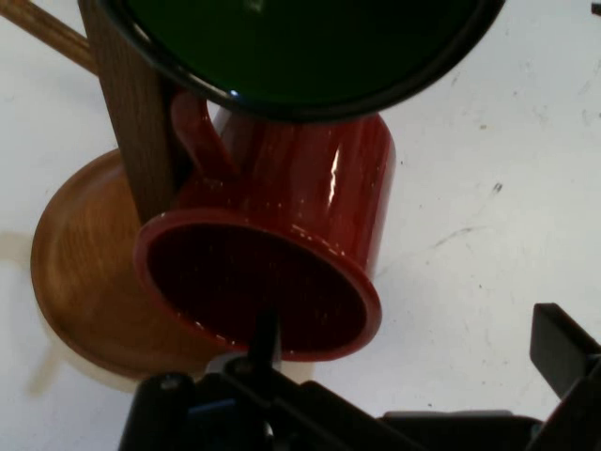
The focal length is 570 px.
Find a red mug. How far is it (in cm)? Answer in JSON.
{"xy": [274, 223], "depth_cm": 18.9}
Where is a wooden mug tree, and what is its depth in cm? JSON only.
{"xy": [92, 303], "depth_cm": 29.2}
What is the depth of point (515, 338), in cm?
31.4
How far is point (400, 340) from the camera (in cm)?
31.0
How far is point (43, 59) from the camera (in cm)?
39.6
